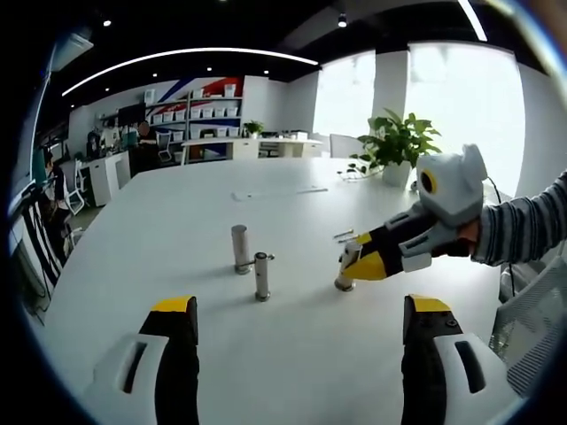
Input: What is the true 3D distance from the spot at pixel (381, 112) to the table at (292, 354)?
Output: 122.7 inches
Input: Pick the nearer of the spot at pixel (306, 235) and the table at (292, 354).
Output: the table at (292, 354)
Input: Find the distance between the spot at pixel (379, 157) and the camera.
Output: 29.1 inches
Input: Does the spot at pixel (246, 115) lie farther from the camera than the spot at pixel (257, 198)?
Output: yes
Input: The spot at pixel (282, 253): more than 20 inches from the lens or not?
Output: no
